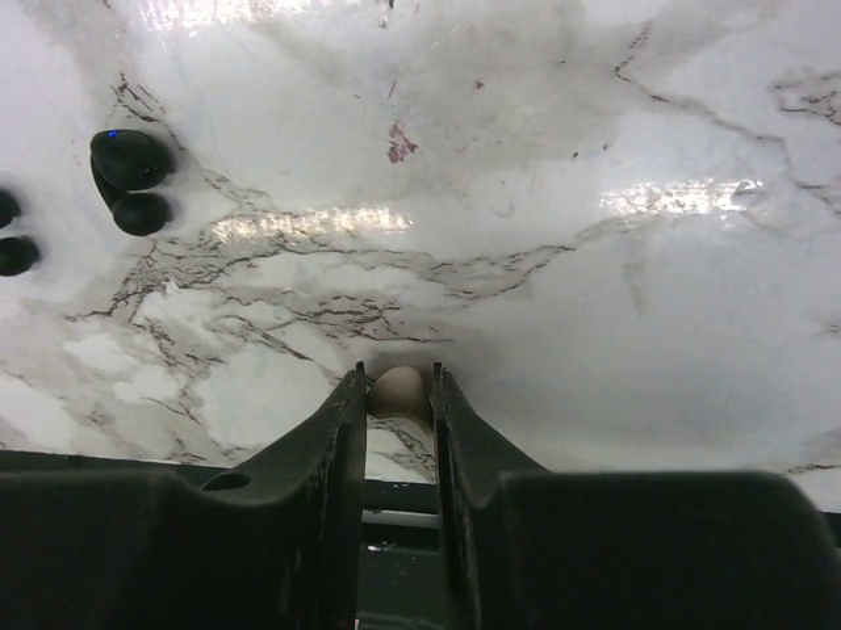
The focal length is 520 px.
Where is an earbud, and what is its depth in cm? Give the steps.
Pixel: (129, 160)
Endpoints: (132, 130), (132, 234)
Span in pixels = 234 - 130 = 104 px
True span ≈ 2.7 cm
Depth = focal length × true span / span in pixels = 520 × 2.7 / 104 = 13.5 cm
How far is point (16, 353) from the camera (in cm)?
18.0
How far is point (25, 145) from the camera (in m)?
0.142
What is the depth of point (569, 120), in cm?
11.4
